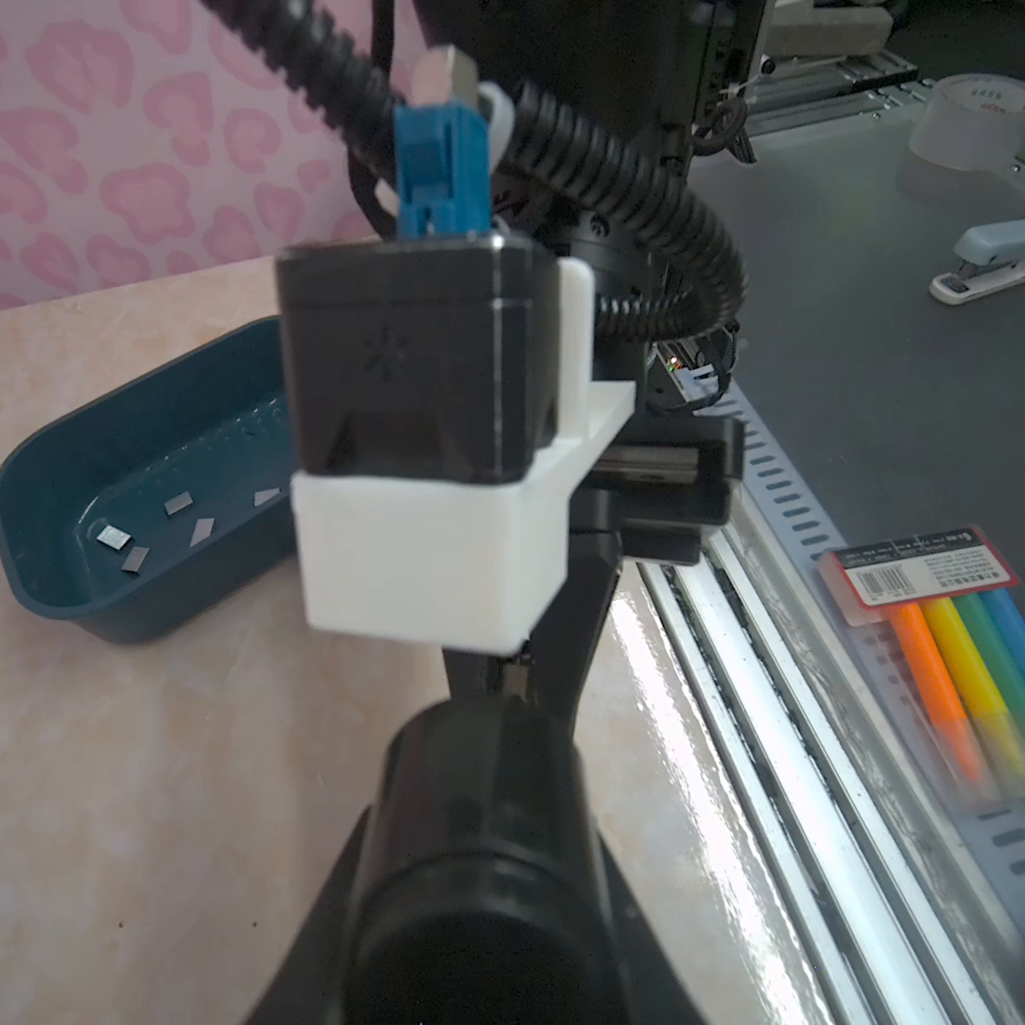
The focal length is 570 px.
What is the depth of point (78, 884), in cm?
29.8
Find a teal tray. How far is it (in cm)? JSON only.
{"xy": [135, 612], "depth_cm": 33.3}
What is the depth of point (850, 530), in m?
0.373
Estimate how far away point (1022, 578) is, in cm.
34.3
